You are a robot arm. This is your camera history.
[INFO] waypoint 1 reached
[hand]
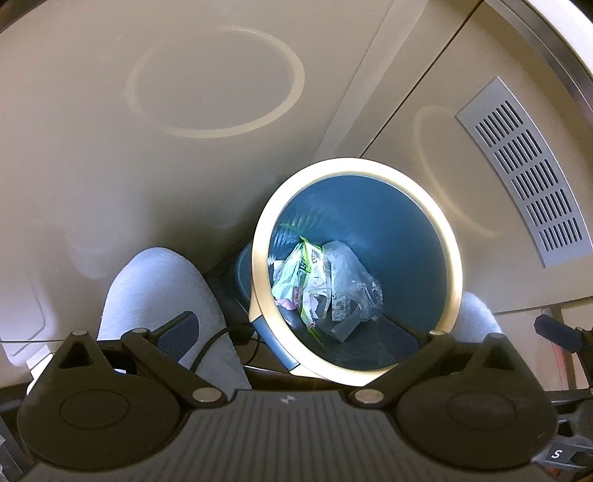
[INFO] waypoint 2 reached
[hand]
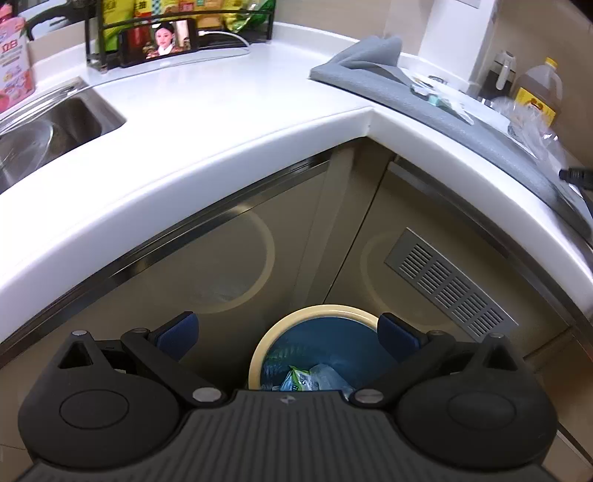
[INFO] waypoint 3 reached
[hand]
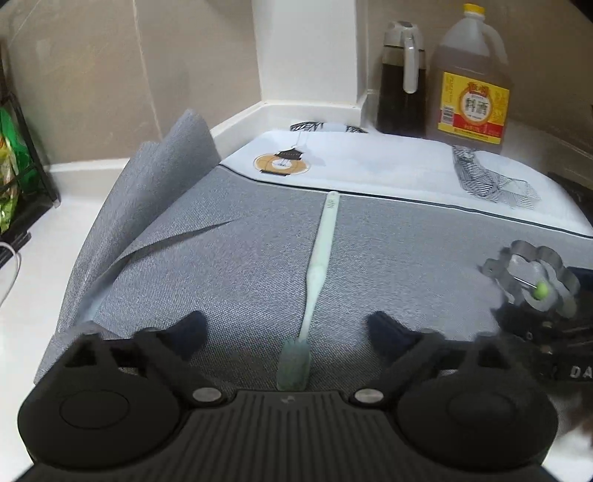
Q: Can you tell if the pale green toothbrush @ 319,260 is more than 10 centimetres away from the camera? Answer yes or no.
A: Yes.
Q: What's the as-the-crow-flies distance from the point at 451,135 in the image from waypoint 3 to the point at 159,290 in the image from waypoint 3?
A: The straight-line distance between the point at 451,135 in the image from waypoint 3 and the point at 159,290 in the image from waypoint 3 is 43.5 centimetres.
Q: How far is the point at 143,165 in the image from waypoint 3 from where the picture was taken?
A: Relative to the camera, the point at 143,165 in the image from waypoint 3 sits at a depth of 21.0 centimetres.
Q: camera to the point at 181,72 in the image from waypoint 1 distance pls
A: The estimated depth of the point at 181,72 in the image from waypoint 1 from the camera is 13.5 centimetres.
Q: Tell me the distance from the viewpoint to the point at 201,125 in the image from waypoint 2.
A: Relative to the camera, the point at 201,125 in the image from waypoint 2 sits at a depth of 20.5 centimetres.
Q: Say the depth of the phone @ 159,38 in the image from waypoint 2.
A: From where the picture was taken, the phone @ 159,38 in the image from waypoint 2 is about 35.9 centimetres away.
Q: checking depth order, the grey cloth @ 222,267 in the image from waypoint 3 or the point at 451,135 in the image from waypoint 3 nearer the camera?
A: Comparing how far the grey cloth @ 222,267 in the image from waypoint 3 and the point at 451,135 in the image from waypoint 3 are from the camera, the nearer is the grey cloth @ 222,267 in the image from waypoint 3.
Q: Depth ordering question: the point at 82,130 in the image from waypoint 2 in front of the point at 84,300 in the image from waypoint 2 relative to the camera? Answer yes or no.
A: No.
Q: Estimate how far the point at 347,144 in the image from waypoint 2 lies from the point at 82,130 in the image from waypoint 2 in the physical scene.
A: The distance separating the point at 82,130 in the image from waypoint 2 and the point at 347,144 in the image from waypoint 2 is roughly 36.9 centimetres.
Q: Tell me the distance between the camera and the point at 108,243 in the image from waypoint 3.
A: The point at 108,243 in the image from waypoint 3 appears at a camera distance of 18.0 centimetres.
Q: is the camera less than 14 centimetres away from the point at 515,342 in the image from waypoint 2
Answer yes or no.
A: No.
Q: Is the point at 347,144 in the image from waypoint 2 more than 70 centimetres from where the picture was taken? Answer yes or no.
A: No.
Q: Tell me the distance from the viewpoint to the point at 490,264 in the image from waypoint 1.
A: Seen from the camera, the point at 490,264 in the image from waypoint 1 lies at a depth of 30.4 centimetres.
